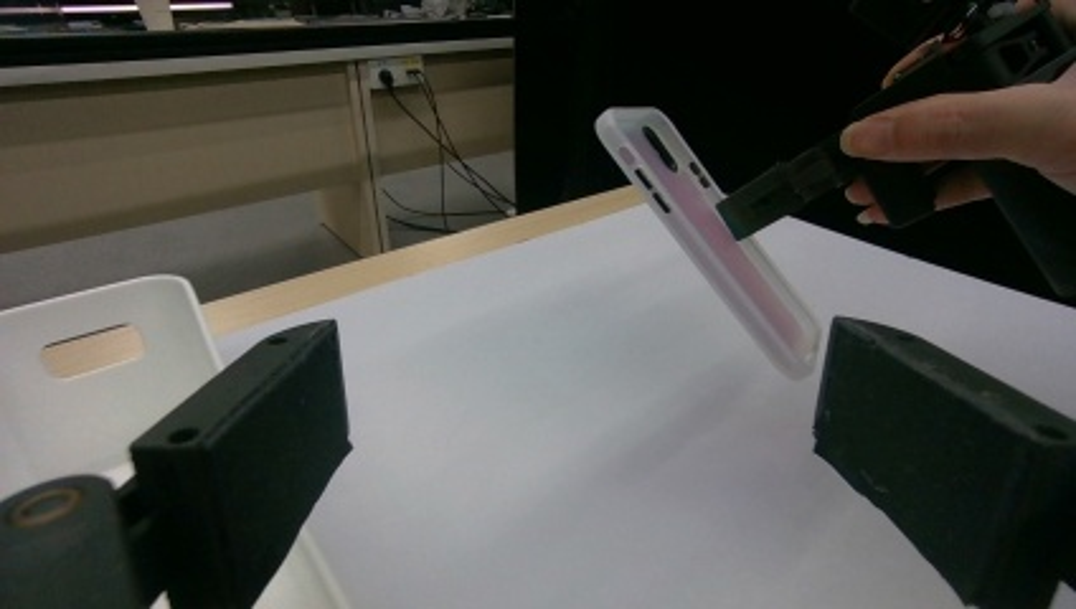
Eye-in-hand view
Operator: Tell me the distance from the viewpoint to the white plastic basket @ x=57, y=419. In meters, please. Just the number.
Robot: 0.28
